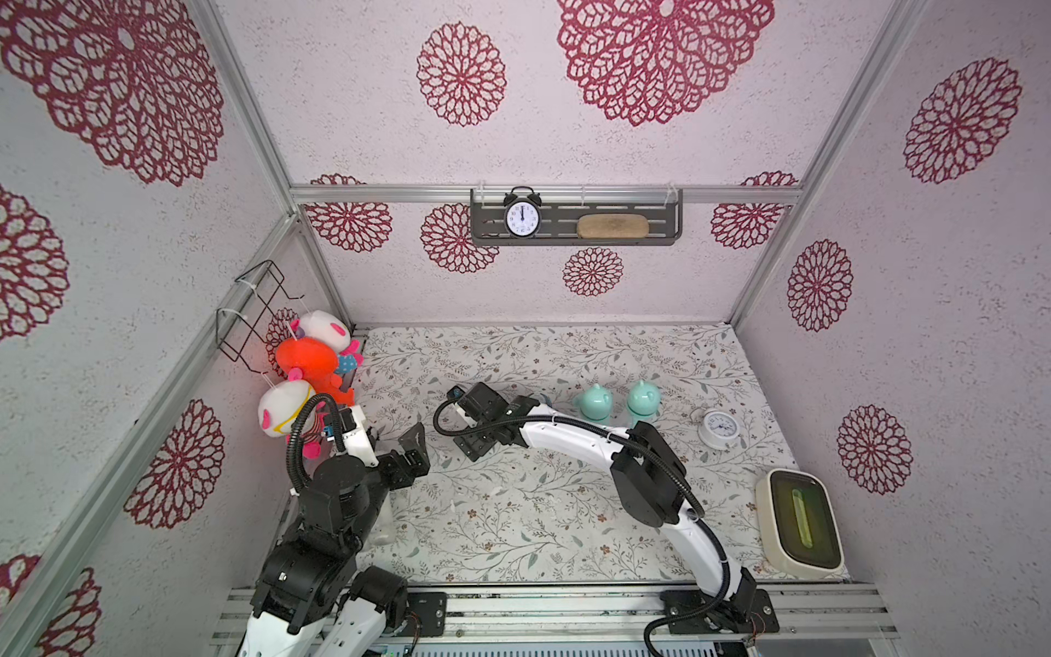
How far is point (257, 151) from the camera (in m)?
0.848
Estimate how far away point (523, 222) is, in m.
0.911
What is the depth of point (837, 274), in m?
0.882
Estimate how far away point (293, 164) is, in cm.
90.7
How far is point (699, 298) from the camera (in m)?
1.220
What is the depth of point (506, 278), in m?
1.156
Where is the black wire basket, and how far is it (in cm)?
(265, 278), 84.2 cm
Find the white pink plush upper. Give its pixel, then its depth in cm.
(326, 327), 95.5 cm
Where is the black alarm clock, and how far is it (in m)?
(523, 216), 0.912 m
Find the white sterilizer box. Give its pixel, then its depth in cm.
(802, 539), 78.7 cm
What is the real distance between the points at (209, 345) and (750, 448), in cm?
114.1
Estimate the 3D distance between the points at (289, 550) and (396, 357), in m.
0.741
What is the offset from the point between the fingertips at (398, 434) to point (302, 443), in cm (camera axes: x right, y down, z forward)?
-8.4, -1.2, -14.1
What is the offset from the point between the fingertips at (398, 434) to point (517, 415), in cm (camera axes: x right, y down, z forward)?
19.9, -3.1, 0.8
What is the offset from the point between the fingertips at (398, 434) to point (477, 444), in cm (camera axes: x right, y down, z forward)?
11.3, 4.8, 16.2
